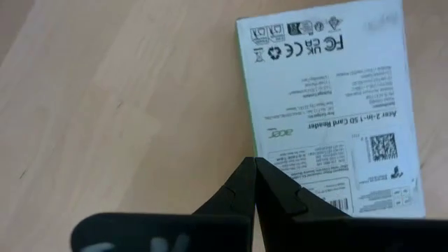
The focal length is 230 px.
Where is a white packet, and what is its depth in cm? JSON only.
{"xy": [329, 105], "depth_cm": 10.8}
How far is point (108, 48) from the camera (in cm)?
12.2
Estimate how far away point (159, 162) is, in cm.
12.4
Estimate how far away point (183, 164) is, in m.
0.124
